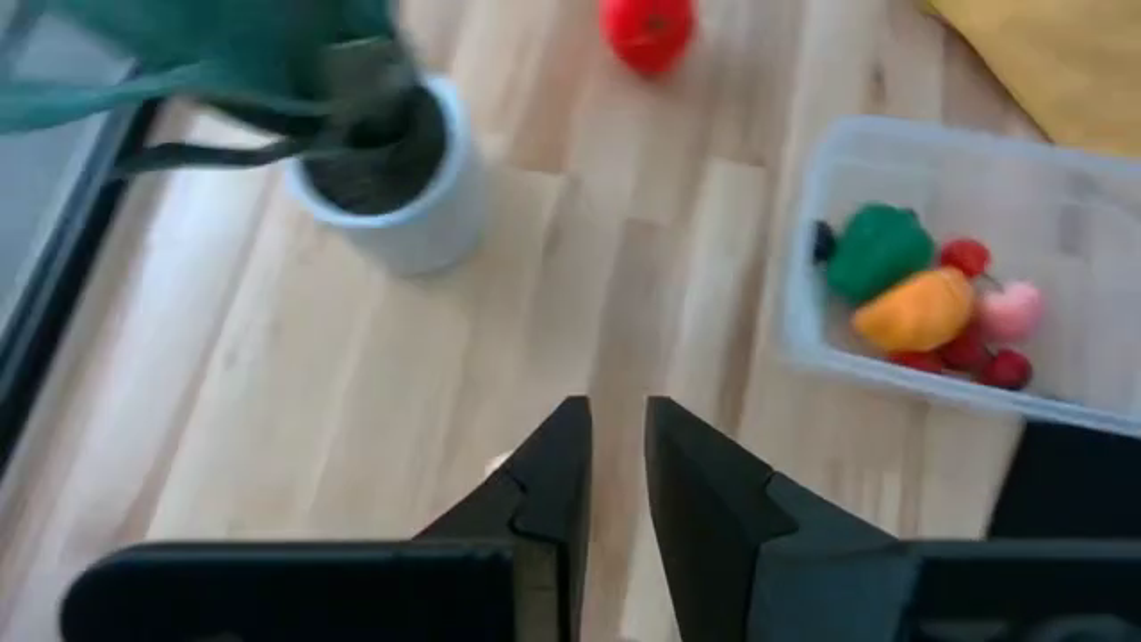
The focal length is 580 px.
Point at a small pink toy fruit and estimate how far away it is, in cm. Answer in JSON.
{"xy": [1011, 309], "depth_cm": 29.5}
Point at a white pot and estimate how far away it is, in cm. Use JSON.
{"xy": [421, 238], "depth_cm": 29.9}
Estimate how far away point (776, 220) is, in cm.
34.4
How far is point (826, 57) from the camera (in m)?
0.368
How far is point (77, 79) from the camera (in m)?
0.383
